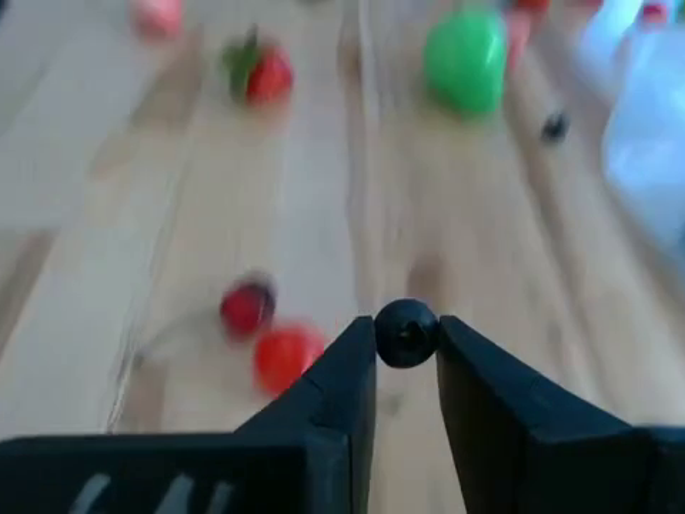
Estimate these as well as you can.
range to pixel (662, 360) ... 7.6 inches.
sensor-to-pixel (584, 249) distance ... 8.9 inches.
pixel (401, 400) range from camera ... 6.7 inches.
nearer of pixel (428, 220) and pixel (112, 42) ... Pixel (428, 220).
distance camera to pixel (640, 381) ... 7.3 inches.
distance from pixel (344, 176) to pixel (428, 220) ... 1.9 inches.
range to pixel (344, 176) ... 9.4 inches.
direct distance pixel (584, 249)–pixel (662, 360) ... 2.4 inches.
